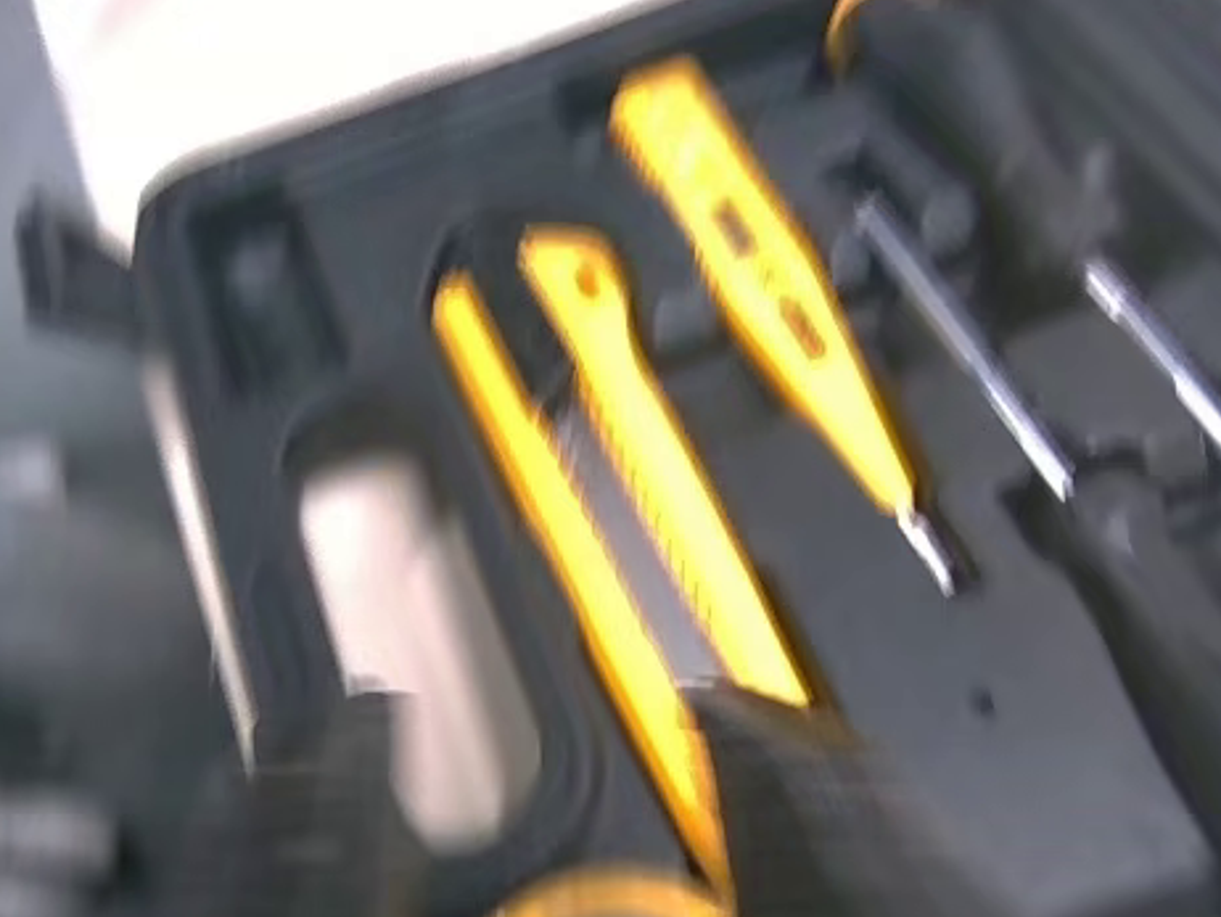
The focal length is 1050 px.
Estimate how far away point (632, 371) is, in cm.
18.7
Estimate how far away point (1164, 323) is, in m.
0.174
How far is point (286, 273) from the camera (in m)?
0.222
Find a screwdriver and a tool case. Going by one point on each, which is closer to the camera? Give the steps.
Screwdriver: pixel (765, 273), depth: about 19.0 cm
Tool case: pixel (270, 299), depth: about 21.9 cm
Compare the depths: 19.0 < 21.9
Closer: screwdriver
